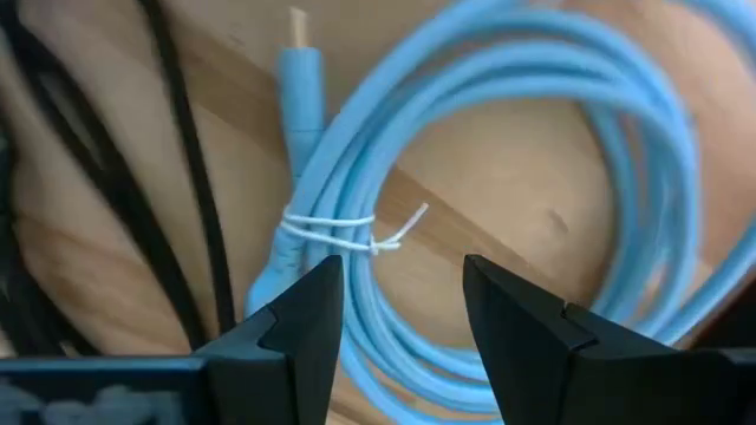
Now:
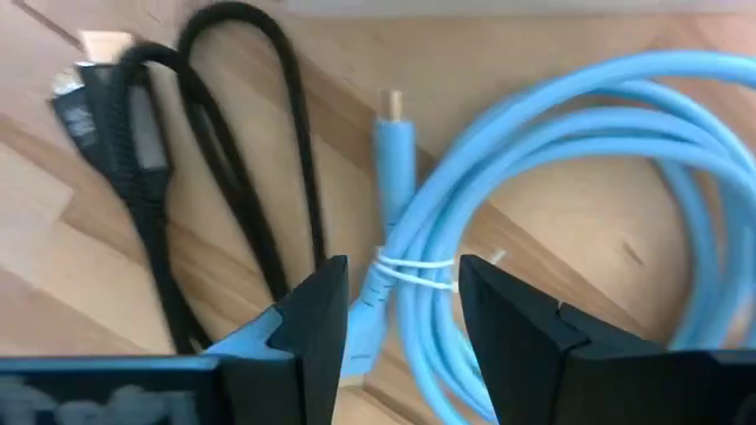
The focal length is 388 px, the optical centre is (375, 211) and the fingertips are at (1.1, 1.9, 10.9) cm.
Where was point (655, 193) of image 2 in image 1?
[573, 145]
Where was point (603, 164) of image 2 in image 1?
[519, 109]
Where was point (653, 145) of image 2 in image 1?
[571, 85]
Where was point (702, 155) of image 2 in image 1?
[622, 96]
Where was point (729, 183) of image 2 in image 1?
[651, 129]
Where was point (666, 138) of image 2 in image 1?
[584, 77]
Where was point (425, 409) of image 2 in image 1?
[362, 402]
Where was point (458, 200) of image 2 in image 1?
[374, 149]
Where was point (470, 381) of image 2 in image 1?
[403, 361]
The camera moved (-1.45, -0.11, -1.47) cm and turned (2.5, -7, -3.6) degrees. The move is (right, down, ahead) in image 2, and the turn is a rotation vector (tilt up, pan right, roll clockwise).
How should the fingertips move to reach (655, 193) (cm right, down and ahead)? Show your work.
In image 1: (573, 145)
Lens distortion: small, but the point shifts too little to triangulate reliably
Depth by eye ≈ 13.9 cm
Right of the camera ≈ 10.2 cm
Down from the camera ≈ -0.7 cm
From the fingertips = (right, down, depth) − fingertips = (10.2, -0.7, 13.9) − (1.1, 1.9, 10.9) = (9.1, -2.6, 3.0) cm
If I closed now, would that point be between the fingertips? no
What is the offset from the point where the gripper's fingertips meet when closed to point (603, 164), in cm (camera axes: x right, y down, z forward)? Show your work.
In image 1: (519, 109)
Lens distortion: too large to triangulate
Depth by eye ≈ 13.6 cm
Right of the camera = (x − centre x) × depth ÷ focal length = (603 − 375) × 13.6 ÷ 388 = 8.0 cm
Down from the camera = (y − centre y) × depth ÷ focal length = (164 − 211) × 13.6 ÷ 388 = -1.6 cm
From the fingertips = (right, down, depth) − fingertips = (8.0, -1.6, 13.6) − (1.1, 1.9, 10.9) = (6.9, -3.5, 2.7) cm
If I closed now, would that point be between the fingertips? no
